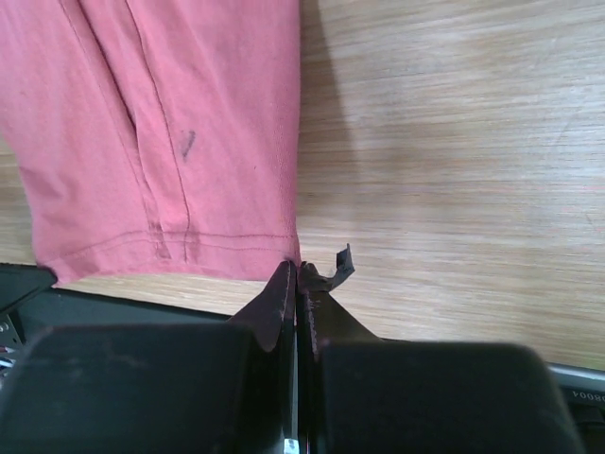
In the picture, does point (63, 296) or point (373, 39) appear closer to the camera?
point (373, 39)

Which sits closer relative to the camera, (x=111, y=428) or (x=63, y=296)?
(x=111, y=428)

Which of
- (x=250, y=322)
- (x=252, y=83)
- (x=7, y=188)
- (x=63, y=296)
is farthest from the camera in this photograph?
(x=63, y=296)

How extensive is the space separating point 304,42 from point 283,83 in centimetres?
2.2

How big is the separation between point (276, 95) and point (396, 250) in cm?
10.5

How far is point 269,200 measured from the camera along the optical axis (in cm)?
21.0

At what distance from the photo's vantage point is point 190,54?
0.659ft

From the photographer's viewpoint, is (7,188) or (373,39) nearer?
(373,39)

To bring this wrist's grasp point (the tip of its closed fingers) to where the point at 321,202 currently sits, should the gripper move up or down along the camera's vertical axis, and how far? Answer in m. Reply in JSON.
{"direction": "up", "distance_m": 0.031}

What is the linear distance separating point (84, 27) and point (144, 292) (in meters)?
0.193

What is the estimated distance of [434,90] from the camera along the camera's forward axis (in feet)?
0.549

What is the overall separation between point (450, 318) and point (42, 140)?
0.308m

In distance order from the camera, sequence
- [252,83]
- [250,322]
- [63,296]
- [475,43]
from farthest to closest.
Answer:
[63,296] > [252,83] > [475,43] > [250,322]

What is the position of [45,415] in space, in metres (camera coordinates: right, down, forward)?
(-0.021, 0.015, 0.030)

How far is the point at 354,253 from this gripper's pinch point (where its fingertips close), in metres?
0.074

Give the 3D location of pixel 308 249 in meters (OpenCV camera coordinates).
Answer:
(0.003, 0.014, 0.226)

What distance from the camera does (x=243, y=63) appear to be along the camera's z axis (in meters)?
0.189

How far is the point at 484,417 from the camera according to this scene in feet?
0.098

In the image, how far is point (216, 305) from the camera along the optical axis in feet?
0.908

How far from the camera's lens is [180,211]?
243mm

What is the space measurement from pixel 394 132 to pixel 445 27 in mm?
49

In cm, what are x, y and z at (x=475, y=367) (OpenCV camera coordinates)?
(1.5, 1.2, 3.2)

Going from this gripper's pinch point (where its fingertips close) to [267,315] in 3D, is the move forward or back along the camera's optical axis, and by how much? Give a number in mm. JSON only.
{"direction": "back", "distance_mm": 59}

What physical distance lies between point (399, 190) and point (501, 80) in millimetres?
66

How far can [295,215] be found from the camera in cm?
20.9

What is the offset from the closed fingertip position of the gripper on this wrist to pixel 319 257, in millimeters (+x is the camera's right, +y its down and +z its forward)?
(12, 1, 77)

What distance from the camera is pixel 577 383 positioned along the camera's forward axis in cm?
19.3
